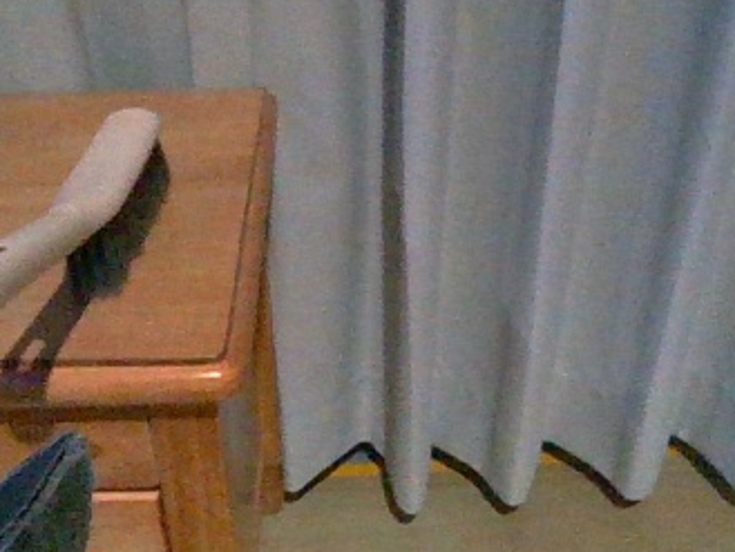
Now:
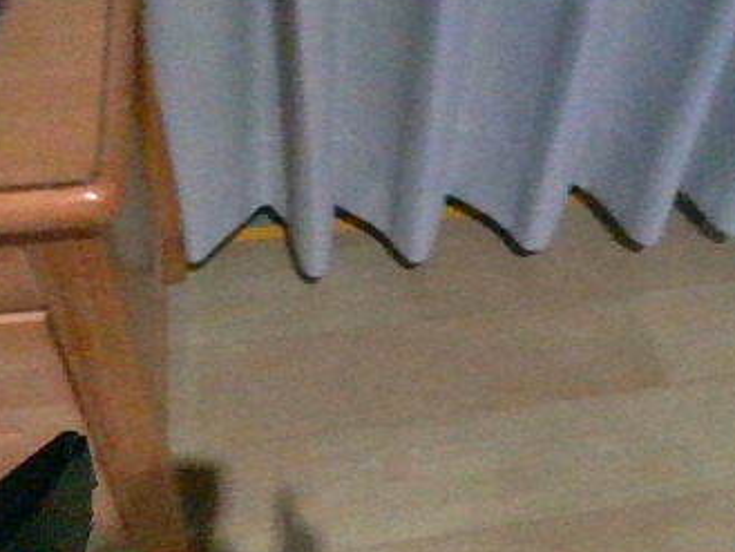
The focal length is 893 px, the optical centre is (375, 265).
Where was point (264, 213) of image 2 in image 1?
[362, 449]
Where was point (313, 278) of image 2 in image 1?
[408, 516]
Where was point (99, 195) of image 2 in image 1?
[223, 373]
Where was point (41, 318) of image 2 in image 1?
[154, 498]
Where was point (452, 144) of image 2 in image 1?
[549, 385]
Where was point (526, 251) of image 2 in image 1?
[626, 501]
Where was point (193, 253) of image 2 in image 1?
[291, 483]
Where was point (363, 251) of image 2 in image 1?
[458, 493]
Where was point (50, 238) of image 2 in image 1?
[175, 414]
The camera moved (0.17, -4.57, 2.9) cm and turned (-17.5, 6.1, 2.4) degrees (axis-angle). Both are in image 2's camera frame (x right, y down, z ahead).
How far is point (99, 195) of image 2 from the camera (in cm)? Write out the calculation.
In image 1: (223, 373)
Lens distortion: small
Without the rotation = (223, 373) rotated by (17.5, -6.1, -2.4) degrees = (119, 106)
Parallax in y = 106 - 195 = -89 px
Pixels from centre = 106 - 265 = -159 px
Depth = (focal length * move down - pixels from centre * move ahead) / parallax = (893 * (-4.57) - (-159) * 2.9) / (-89) = (-4081.01 - (-461.1)) / (-89) = -3619.91 / (-89) = 40.7 cm
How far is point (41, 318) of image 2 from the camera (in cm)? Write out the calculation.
In image 1: (154, 498)
Lens distortion: small
Without the rotation = (154, 498) rotated by (17.5, -6.1, -2.4) degrees = (63, 234)
Parallax in y = 234 - 318 = -84 px
Pixels from centre = 234 - 265 = -31 px
Depth = (focal length * move down - pixels from centre * move ahead) / parallax = (893 * (-4.57) - (-31) * 2.9) / (-84) = (-4081.01 - (-89.9)) / (-84) = -3991.11 / (-84) = 47.5 cm
